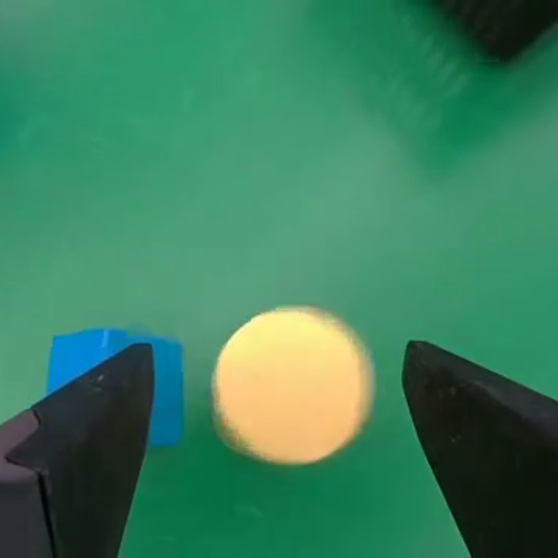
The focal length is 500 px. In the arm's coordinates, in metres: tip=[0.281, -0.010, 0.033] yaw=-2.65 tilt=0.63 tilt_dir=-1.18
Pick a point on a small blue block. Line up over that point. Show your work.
Small blue block: pixel (166, 394)
Where the gripper would land: (255, 384)
Gap right in the image ≈ -0.026 m
Gap up in the image ≈ -0.003 m
Image right, in the arm's axes = (cos(yaw), sin(yaw)) = (cos(-2.65), sin(-2.65)) = (-0.882, -0.472)
Image up, in the arm's axes = (-sin(yaw), cos(yaw)) = (0.472, -0.882)
Move = gap right × image right + gap up × image up = -0.026 × (-0.882, -0.472) + (-0.003) × (0.472, -0.882) = (0.022, 0.015) m
Goal = tip + move = (0.281, -0.010) + (0.022, 0.015) = (0.303, 0.005) m
Distance to move = √(0.022² + 0.015²) = 0.027 m
Lined up to begin with (within 0.02 m)? 0.027 ≥ 0.02, so no
